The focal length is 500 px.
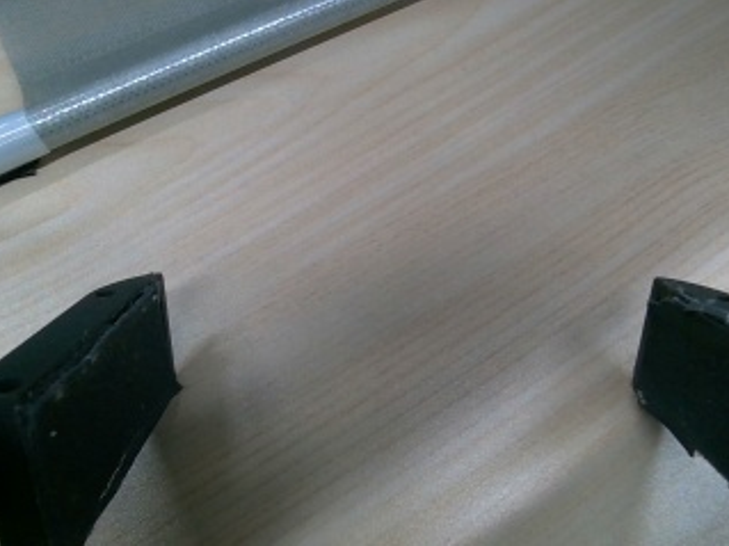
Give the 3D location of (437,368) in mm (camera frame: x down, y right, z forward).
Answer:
(20, 15, 102)

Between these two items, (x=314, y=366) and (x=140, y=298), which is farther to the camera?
(x=314, y=366)

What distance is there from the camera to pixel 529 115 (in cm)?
13.1

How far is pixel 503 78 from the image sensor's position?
13.7cm

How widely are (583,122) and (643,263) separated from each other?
42mm

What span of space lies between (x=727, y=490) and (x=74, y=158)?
0.16 m

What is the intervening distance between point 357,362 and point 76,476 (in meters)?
0.05

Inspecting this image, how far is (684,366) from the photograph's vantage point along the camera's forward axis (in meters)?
0.08

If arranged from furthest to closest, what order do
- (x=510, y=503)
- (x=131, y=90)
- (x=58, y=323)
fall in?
(x=131, y=90) → (x=510, y=503) → (x=58, y=323)

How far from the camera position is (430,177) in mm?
122

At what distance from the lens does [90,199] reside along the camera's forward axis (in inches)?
4.64

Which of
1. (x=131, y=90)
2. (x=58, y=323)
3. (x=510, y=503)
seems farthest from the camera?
(x=131, y=90)

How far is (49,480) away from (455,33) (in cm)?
14.4

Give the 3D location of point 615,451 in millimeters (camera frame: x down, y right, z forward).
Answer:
(34, 48, 95)

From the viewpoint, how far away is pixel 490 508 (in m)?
0.09

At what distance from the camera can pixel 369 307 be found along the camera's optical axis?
0.11 metres

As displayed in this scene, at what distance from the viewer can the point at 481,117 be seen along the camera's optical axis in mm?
131

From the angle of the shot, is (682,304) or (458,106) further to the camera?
(458,106)

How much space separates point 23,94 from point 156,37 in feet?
0.13

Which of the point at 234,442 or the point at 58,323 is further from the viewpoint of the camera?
the point at 234,442

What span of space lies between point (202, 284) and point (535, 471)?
0.08m

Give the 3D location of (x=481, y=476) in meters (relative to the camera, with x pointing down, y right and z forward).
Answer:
(0.038, 0.022, 0.093)

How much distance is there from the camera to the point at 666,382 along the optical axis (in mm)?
82
